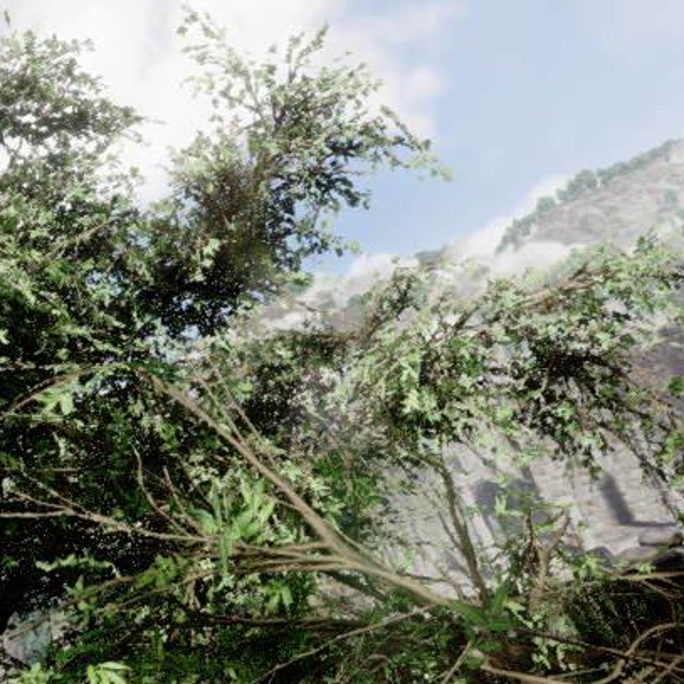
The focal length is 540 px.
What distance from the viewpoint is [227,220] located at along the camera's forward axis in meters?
4.22

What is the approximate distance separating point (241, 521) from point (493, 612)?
708 millimetres

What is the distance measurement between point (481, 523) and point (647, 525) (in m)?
6.66

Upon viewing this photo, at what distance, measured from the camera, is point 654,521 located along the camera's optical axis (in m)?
23.2

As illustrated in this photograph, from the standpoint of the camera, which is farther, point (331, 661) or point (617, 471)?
point (617, 471)

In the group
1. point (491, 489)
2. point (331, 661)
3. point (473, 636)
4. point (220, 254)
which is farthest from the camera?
point (491, 489)

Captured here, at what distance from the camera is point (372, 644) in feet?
5.44

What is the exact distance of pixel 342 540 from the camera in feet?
5.38

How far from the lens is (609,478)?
964 inches

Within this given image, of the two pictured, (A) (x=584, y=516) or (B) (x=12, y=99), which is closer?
(B) (x=12, y=99)

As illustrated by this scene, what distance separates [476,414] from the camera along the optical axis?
376 centimetres

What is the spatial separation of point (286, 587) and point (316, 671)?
232 millimetres

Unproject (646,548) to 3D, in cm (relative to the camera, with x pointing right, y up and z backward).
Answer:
(350, -241, -670)

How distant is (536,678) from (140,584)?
99 cm

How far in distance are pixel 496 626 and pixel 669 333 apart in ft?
89.6

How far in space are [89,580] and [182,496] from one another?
457cm

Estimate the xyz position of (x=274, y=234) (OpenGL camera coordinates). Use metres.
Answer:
(-0.60, 0.92, -4.54)

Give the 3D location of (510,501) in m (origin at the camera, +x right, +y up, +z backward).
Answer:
(10.08, -9.77, -34.33)

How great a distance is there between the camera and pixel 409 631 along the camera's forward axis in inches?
67.4

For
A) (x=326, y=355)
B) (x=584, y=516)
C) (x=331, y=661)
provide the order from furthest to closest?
(x=584, y=516) → (x=326, y=355) → (x=331, y=661)

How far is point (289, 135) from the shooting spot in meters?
4.61

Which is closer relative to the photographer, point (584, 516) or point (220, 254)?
point (220, 254)

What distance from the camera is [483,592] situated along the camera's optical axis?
160cm
